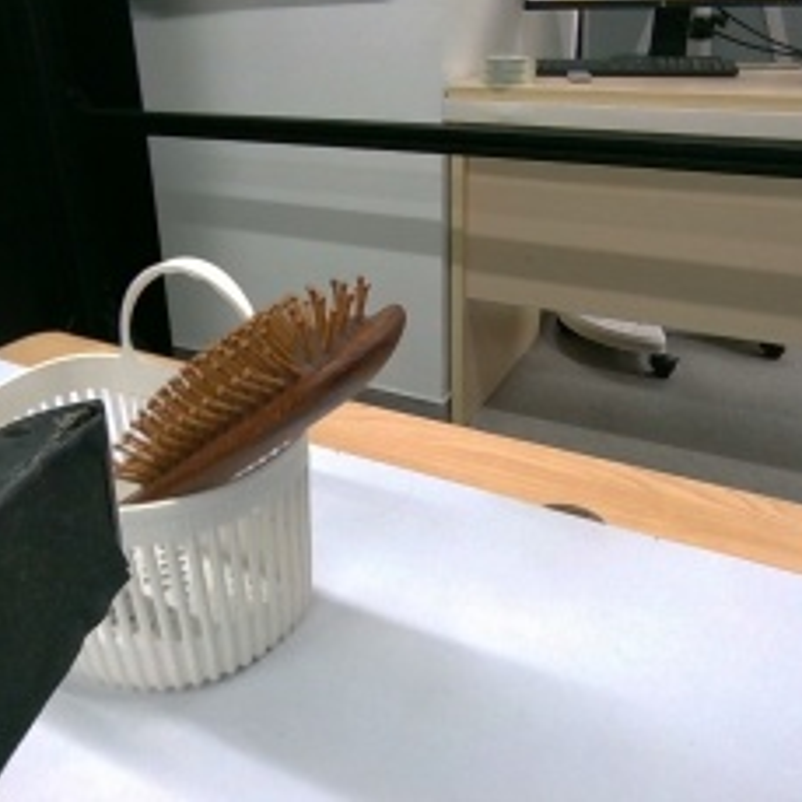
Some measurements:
Operator: Relative to where the brown wooden hairbrush is in the frame, is the white basket seen at 215,597 up or down?
Options: up | down
Robot: down
Operator: Which way, right or left, should the white basket seen at 215,597 be shifted to be centred horizontally in the image?
Options: right | left
Robot: right
